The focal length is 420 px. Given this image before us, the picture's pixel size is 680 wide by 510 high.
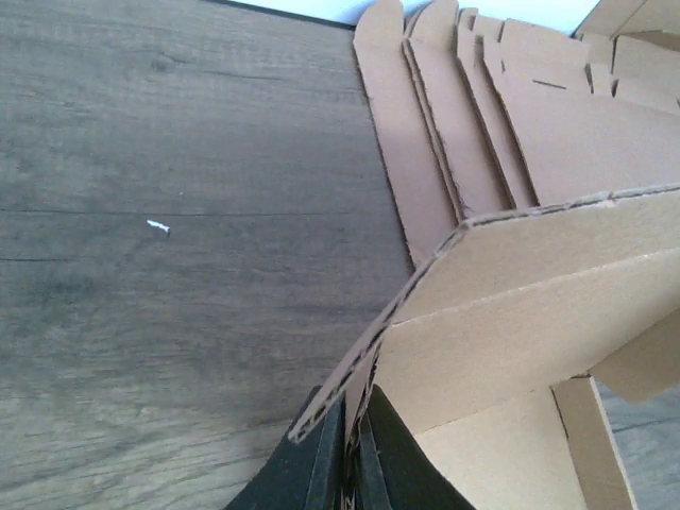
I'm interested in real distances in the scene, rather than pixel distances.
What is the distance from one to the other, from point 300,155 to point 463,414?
219 millimetres

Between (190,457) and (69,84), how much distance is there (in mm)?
263

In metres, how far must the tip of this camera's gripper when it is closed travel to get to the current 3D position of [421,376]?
0.051

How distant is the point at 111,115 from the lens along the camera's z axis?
28.9cm

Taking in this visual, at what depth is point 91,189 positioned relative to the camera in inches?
10.24

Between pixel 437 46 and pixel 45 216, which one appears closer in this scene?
pixel 45 216

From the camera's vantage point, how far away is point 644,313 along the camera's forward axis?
7.31 inches

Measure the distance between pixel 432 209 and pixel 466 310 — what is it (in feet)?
0.815

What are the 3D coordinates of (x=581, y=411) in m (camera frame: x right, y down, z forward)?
(0.155, 0.100, 0.269)

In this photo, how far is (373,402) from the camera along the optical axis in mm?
80

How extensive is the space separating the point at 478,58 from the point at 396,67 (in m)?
0.100

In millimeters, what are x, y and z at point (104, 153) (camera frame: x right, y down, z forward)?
(-159, -70, 274)

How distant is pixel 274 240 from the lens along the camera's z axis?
0.285m

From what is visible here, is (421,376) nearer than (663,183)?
Yes

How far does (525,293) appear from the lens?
4.21 inches

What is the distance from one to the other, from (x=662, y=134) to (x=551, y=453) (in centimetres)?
43.5

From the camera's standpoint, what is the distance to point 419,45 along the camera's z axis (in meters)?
0.424

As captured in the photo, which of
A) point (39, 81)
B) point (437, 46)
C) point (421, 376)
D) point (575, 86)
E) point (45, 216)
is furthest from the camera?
point (575, 86)

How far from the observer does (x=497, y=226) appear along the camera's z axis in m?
0.069

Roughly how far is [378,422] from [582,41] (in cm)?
58.0

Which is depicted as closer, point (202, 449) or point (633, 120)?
point (202, 449)

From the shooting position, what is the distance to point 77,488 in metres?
0.193

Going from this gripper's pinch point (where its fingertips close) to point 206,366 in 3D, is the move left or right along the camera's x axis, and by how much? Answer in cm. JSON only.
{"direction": "left", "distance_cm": 7.9}

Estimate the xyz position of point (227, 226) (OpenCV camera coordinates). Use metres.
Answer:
(-0.078, -0.021, 0.279)

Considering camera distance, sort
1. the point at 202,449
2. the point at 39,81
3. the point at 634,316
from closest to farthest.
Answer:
1. the point at 634,316
2. the point at 202,449
3. the point at 39,81

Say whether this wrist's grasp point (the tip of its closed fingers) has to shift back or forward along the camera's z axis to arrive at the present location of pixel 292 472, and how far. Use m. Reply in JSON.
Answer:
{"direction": "back", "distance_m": 0.038}

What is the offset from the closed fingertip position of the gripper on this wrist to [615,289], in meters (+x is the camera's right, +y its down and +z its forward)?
(0.089, -0.024, 0.041)
